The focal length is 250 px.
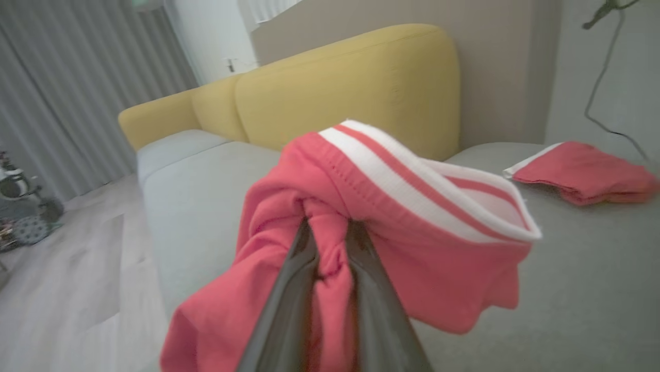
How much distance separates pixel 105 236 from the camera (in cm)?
158.3

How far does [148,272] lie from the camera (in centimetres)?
113.4

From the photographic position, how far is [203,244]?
21.78 inches

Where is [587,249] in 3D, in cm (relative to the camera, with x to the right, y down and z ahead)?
(31.7, 6.4, 29.6)

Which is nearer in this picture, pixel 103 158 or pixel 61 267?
pixel 61 267

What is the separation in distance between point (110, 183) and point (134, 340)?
2.777 meters

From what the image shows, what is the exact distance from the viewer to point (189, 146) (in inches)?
62.11

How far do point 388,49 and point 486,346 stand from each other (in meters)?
0.586

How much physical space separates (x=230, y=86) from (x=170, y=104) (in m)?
1.214

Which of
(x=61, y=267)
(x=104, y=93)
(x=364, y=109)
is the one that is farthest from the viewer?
(x=104, y=93)

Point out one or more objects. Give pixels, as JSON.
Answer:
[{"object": "garment", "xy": [413, 258]}]

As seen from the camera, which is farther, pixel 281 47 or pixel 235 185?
pixel 281 47

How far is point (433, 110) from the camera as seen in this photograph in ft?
2.137

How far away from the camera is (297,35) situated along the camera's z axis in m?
1.222

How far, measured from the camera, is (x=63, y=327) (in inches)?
36.94

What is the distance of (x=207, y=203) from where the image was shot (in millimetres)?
712

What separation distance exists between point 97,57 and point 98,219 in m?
1.857

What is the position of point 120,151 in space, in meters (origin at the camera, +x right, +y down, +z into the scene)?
(-2.397, -0.530, 2.821)
